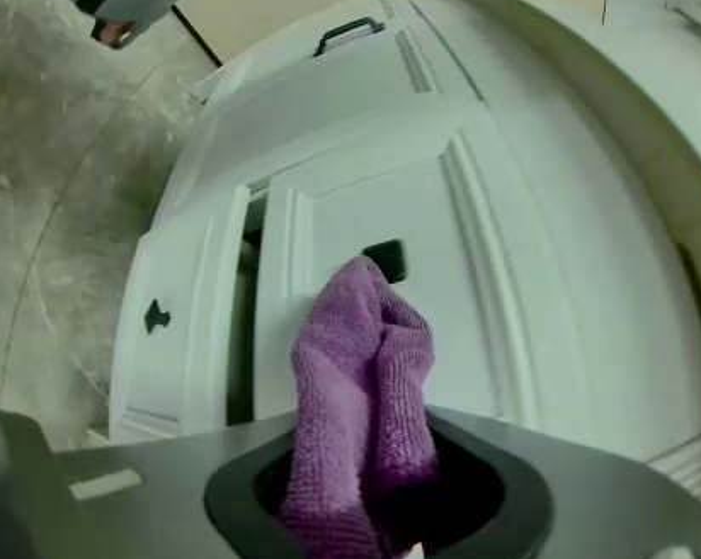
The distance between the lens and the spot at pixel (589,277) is 0.114 metres.
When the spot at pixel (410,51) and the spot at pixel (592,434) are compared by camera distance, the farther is the spot at pixel (410,51).
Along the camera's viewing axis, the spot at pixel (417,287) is 0.159 metres out.
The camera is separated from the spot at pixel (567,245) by 0.125 metres.
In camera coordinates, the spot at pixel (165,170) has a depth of 0.575 metres.
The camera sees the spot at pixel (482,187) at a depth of 0.157 metres.
